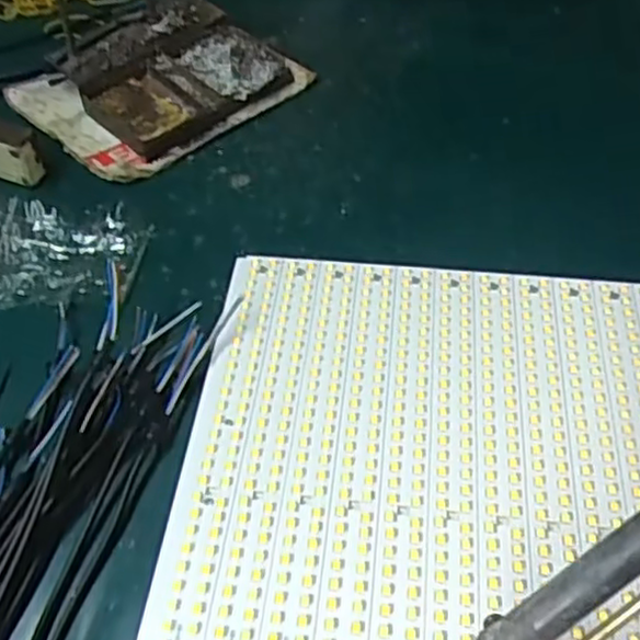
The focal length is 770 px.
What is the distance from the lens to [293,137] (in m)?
0.43

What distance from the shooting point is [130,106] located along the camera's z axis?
1.429 ft

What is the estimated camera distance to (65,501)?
0.937 ft

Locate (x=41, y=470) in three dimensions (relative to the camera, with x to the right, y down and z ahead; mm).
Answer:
(-106, 57, 293)

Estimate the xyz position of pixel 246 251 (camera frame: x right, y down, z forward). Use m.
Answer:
(-0.036, -0.034, 0.378)

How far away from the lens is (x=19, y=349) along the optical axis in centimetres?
33.7

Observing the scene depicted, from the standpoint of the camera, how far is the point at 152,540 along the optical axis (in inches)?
11.26

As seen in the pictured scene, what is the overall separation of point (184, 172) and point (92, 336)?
4.74 inches

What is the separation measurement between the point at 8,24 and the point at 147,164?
0.582 ft

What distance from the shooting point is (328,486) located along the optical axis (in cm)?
29.1

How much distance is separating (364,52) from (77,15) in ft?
0.63

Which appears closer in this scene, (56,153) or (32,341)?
(32,341)

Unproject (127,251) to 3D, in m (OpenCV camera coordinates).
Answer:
(-0.093, -0.033, 0.372)

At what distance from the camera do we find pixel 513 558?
0.27 m

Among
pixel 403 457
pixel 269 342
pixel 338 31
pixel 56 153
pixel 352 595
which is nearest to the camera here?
pixel 352 595

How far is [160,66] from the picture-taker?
45.2 cm

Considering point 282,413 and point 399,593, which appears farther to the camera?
point 282,413

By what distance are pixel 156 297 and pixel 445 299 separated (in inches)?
5.28

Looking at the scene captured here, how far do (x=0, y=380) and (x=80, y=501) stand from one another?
74 millimetres

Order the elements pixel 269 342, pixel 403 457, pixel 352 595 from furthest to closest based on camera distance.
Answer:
pixel 269 342 > pixel 403 457 > pixel 352 595

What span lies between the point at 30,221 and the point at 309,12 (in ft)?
0.81

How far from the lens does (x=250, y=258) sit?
368 millimetres

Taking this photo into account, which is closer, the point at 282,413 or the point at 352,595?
the point at 352,595
